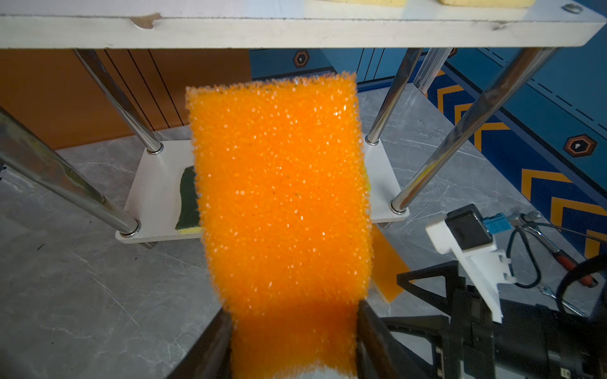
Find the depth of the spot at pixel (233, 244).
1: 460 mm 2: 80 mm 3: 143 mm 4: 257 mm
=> 2
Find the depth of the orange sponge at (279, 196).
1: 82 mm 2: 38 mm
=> 1
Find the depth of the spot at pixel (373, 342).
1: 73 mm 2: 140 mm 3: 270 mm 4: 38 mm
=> 1
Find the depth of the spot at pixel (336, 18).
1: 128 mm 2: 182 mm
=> 1
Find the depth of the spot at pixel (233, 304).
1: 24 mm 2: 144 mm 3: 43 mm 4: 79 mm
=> 4
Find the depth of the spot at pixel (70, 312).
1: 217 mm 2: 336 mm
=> 2
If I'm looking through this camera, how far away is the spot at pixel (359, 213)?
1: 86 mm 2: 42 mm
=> 1
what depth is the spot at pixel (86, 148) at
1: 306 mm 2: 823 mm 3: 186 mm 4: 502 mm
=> 4
